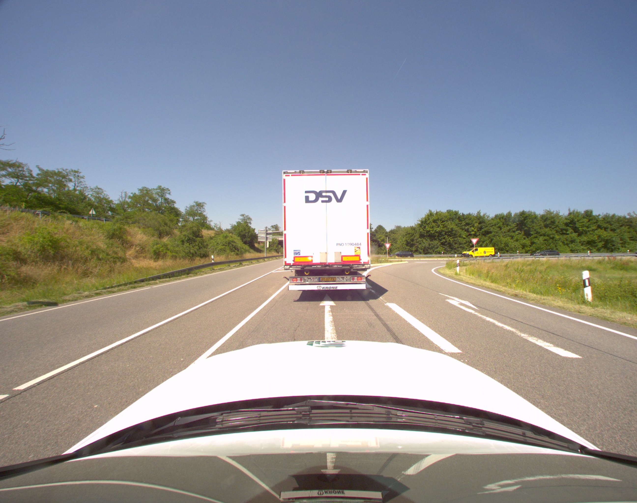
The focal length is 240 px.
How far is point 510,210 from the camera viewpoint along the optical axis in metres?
53.7

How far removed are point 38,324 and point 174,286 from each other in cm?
572

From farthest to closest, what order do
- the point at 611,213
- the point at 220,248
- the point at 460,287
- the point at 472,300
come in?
the point at 611,213 > the point at 220,248 > the point at 460,287 > the point at 472,300

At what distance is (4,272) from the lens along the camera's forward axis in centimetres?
1021

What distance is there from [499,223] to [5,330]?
221ft

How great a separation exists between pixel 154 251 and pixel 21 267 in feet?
37.9

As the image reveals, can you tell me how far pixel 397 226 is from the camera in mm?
78854

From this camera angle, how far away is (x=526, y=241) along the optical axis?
48465 mm

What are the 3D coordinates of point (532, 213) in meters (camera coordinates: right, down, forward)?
(46.42, -7.95, 52.70)

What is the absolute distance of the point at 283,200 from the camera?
6864mm

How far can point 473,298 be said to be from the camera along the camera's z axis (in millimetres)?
7569

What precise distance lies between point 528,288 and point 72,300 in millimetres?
17458

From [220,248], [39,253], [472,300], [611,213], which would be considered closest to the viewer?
[472,300]

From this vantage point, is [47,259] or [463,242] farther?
[463,242]

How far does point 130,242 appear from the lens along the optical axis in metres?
22.6

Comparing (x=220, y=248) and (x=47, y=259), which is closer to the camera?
(x=47, y=259)

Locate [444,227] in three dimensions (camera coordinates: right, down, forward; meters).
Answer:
(25.76, -4.80, 50.51)

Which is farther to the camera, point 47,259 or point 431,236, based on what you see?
point 431,236

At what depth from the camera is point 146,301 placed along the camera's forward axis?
7.69m

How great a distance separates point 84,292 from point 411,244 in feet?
179

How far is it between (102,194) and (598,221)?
9999 cm

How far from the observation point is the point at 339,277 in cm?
952

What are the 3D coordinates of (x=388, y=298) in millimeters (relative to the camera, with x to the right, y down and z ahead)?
(2075, 1514, 7516)
